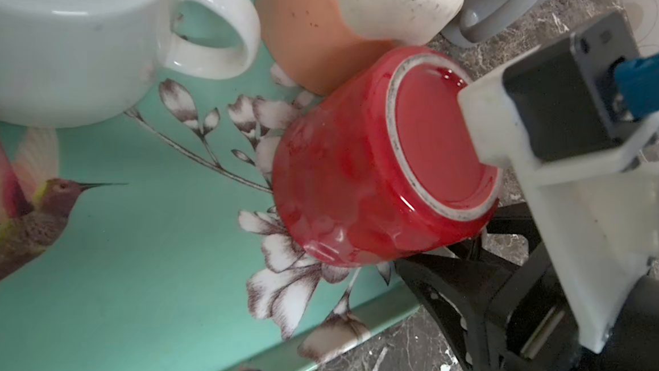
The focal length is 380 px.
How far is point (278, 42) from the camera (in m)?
0.210
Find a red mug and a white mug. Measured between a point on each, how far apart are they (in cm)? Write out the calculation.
Red mug: pixel (384, 189), depth ~ 13.6 cm
White mug: pixel (27, 8), depth ~ 9.1 cm
Difference across the image ~ 9.6 cm
Depth difference = 13.6 - 9.1 = 4.5 cm
Straight-line distance = sqrt(difference across the image**2 + depth difference**2) = sqrt(9.6**2 + 4.5**2) = 10.6 cm
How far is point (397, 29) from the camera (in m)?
0.177
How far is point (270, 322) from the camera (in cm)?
18.3
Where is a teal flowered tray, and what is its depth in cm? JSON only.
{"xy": [77, 350], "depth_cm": 14.0}
